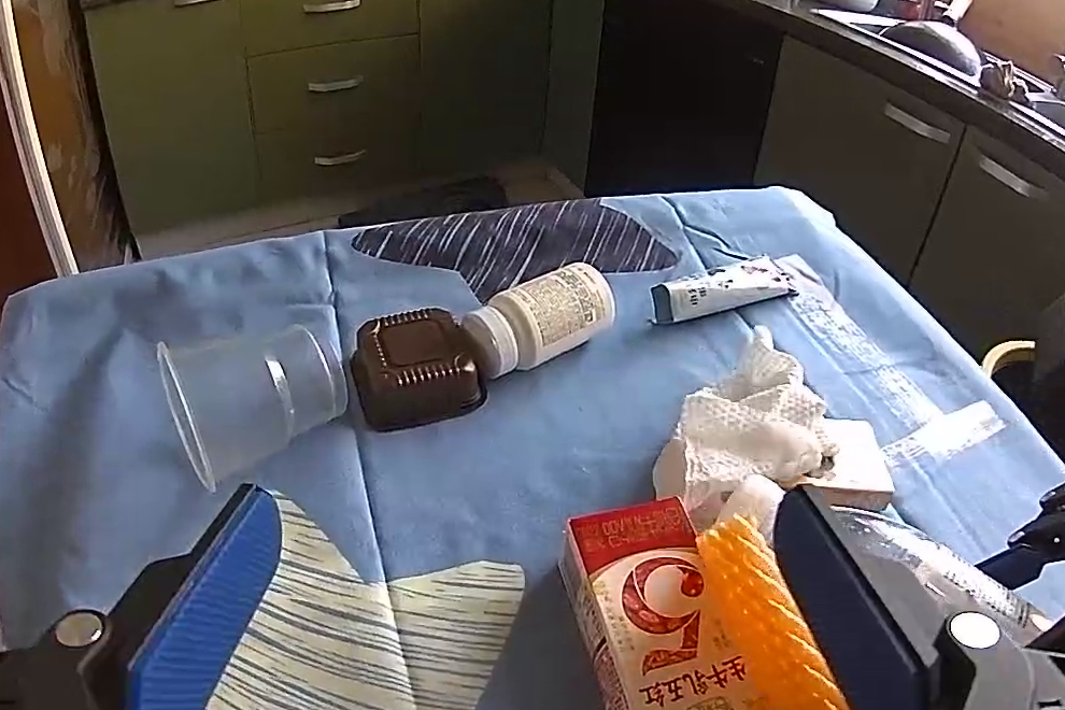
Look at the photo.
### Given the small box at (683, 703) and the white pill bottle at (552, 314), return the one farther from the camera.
The white pill bottle

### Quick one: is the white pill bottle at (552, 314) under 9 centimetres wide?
Yes

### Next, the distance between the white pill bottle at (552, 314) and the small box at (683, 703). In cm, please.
21.9 centimetres

